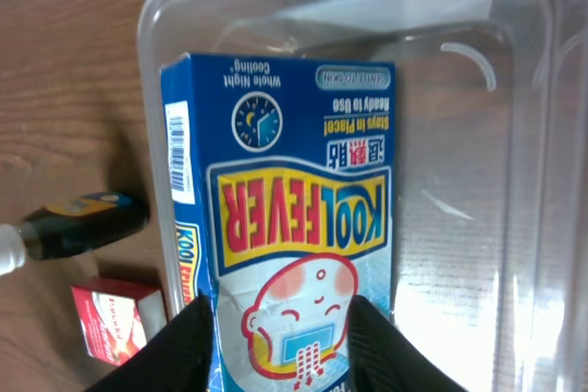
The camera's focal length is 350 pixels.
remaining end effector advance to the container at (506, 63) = 10 cm
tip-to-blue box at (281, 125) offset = right by 0 cm; up by 4 cm; forward by 5 cm
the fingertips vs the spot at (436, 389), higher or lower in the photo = higher
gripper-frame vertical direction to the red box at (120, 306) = down
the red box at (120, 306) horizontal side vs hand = left
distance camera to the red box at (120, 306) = 29 cm
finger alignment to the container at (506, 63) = right by 10 cm; up by 6 cm
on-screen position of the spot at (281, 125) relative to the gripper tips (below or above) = above
